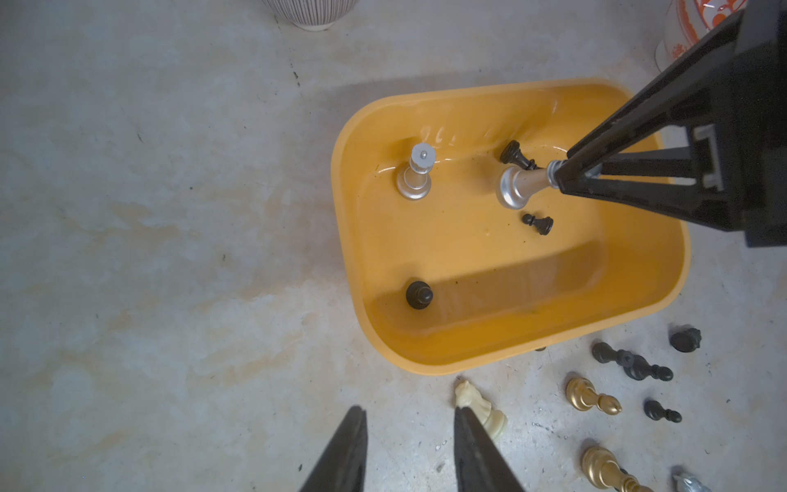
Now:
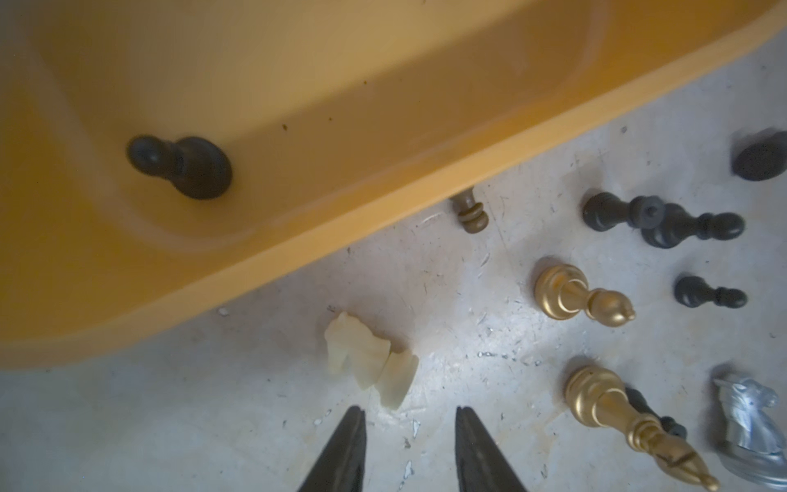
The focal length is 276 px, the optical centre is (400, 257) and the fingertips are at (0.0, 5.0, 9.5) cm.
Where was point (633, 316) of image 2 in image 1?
[621, 410]
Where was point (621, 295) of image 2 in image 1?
[615, 398]
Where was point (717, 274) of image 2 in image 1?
[668, 402]
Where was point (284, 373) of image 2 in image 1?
[426, 410]
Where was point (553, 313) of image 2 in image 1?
[577, 405]
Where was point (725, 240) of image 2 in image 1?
[665, 381]
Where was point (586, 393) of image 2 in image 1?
[594, 463]
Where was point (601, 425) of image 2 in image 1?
[606, 486]
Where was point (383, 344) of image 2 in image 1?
[487, 403]
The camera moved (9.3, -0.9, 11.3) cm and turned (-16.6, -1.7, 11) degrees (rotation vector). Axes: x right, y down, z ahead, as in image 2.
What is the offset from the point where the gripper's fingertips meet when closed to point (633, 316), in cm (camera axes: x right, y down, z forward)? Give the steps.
In image 1: (621, 410)
Lens distortion: small, but non-square pixels can throw off triangulation
Depth ≈ 9.9 cm
Right of the camera = (x − centre x) × depth / focal length = (633 − 400) × 9.9 / 276 = 8.4 cm
Down from the camera = (y − centre y) × depth / focal length = (316 − 257) × 9.9 / 276 = 2.1 cm
From the fingertips = (right, down, depth) − fingertips = (8.4, 2.1, 9.9) − (0.0, 5.0, 9.5) = (8.4, -2.9, 0.4) cm
Between the fingers? no
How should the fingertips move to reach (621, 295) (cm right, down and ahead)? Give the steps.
In image 1: (615, 398)
Lens distortion: small, but non-square pixels can throw off triangulation
Depth ≈ 10.1 cm
Right of the camera = (x − centre x) × depth / focal length = (621 − 400) × 10.1 / 276 = 8.1 cm
Down from the camera = (y − centre y) × depth / focal length = (295 − 257) × 10.1 / 276 = 1.4 cm
From the fingertips = (right, down, depth) − fingertips = (8.1, 1.4, 10.1) − (0.0, 5.0, 9.5) = (8.1, -3.6, 0.6) cm
Between the fingers? no
